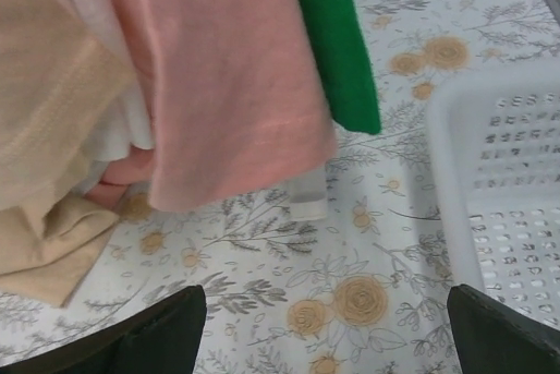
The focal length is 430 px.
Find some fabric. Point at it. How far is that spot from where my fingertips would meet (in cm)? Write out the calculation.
Where the fingertips would meet: pixel (327, 296), depth ≈ 14.9 cm
Fabric: pixel (327, 2), depth ≈ 14.8 cm
Forward = object depth - fingertip depth = 14.8 - 14.9 = -0.1 cm
Right of the fingertips ≈ 0.0 cm
Down from the fingertips ≈ -10.2 cm
Straight-line distance = √(forward² + right² + down²) = √((-0.1)² + 0.0² + (-10.2)²) = 10.2 cm
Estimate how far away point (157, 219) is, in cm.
35.6
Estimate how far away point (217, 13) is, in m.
0.120
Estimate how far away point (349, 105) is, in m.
0.179
